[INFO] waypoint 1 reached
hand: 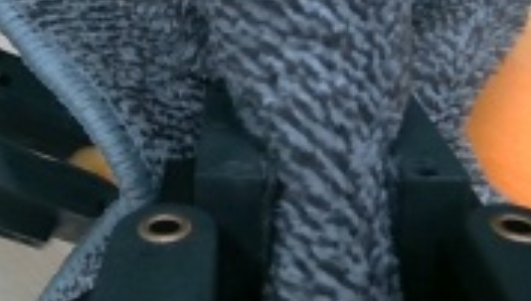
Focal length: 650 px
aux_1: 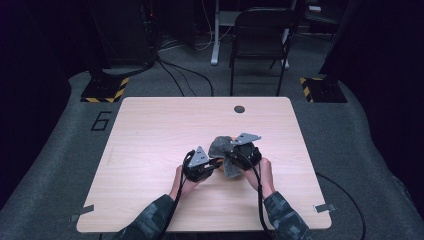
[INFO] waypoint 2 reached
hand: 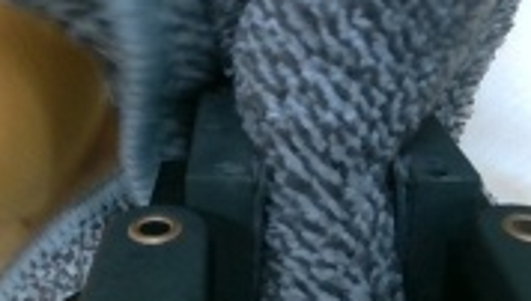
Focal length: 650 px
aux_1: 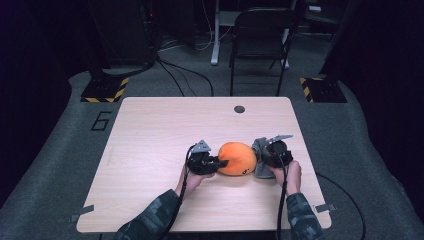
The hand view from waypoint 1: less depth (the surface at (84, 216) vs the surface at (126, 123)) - the surface at (126, 123)
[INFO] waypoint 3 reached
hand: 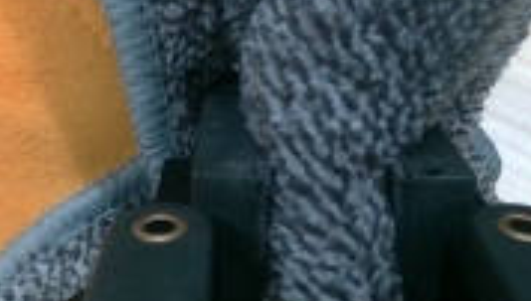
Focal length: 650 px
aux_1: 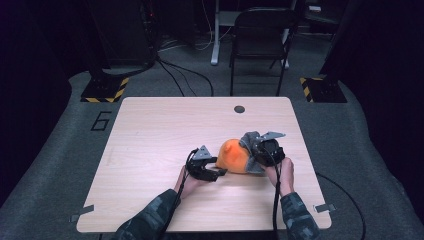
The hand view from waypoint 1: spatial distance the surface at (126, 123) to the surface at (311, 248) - 33 mm
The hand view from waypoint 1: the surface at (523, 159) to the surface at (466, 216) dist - 37 mm
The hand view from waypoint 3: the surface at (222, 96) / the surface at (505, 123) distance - 144 mm
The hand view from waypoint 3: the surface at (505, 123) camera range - 209 mm
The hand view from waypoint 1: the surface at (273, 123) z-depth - 79 mm
